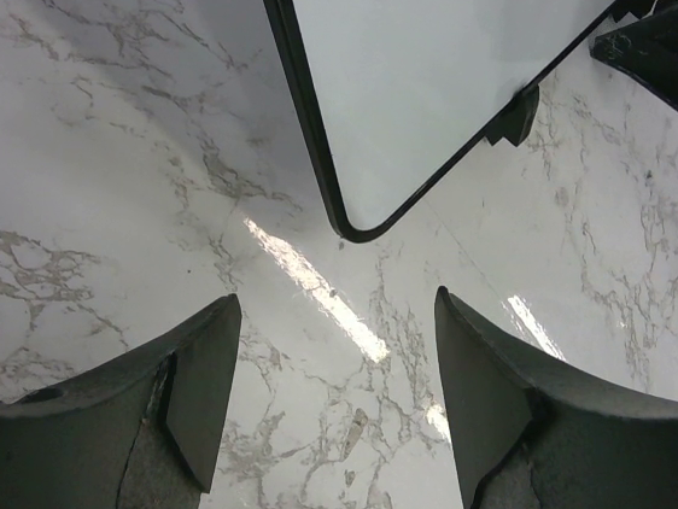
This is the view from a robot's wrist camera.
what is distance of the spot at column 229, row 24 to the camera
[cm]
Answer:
19.8 cm.
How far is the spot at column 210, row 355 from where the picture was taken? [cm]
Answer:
The depth is 11.8 cm.
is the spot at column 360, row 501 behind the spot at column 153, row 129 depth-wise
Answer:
Yes
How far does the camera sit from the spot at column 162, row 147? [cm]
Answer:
18.8 cm or so.
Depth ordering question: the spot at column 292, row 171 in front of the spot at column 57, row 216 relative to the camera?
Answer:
No
